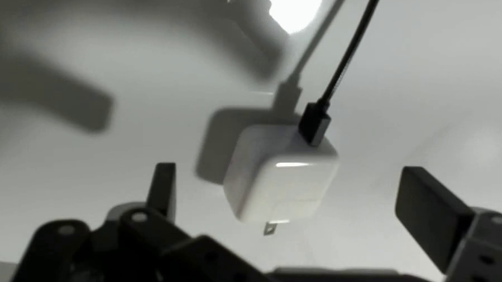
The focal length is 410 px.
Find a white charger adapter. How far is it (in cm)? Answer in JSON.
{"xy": [282, 169], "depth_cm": 18.9}
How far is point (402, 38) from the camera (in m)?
0.197
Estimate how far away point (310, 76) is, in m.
0.196
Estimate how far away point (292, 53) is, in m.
0.184
